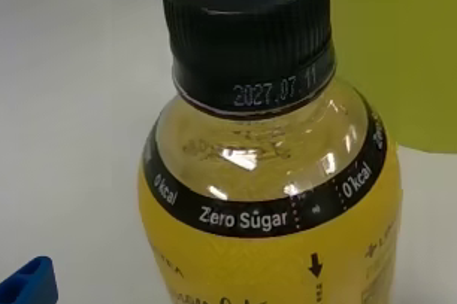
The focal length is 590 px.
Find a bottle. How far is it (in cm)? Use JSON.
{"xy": [272, 210], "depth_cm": 11.3}
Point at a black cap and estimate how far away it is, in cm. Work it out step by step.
Pixel: (241, 23)
Endpoints: (171, 35), (329, 13)
Apparent size = √((329 − 171)² + (35 − 13)²) = 160 px
True size ≈ 2.9 cm
Depth = focal length × true size / apparent size = 590 × 2.9 / 160 = 10.7 cm
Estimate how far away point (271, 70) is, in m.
0.103
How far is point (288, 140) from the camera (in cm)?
11.3
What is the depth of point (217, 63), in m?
0.103
